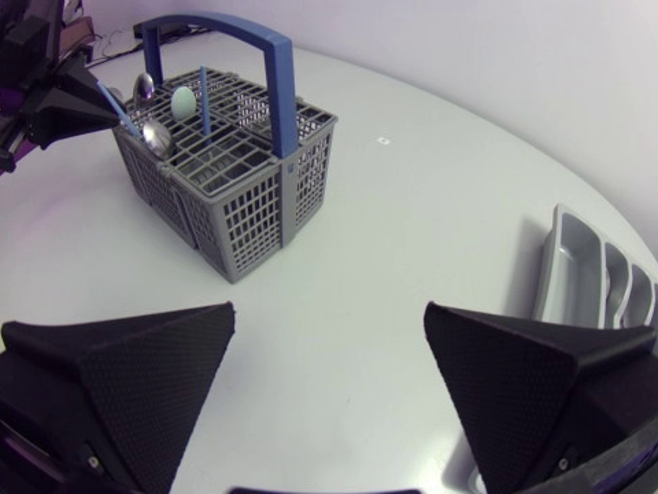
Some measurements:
Taking depth into account, pixel (291, 114) and pixel (365, 420) are 24.6 cm apart.
The range from the camera to pixel (291, 114) is 21.0 cm.
As for pixel (365, 420) and pixel (318, 81), the farther away is pixel (318, 81).
Pixel (454, 238) lies at roughly 35.4 cm from the camera.
In the comparison between pixel (193, 109) and pixel (510, 159), the closer to the camera is pixel (193, 109).
The z-distance from the camera to pixel (87, 199) is 33.5 cm.
Pixel (510, 159) lies at a distance from pixel (193, 109) of about 51.1 cm.
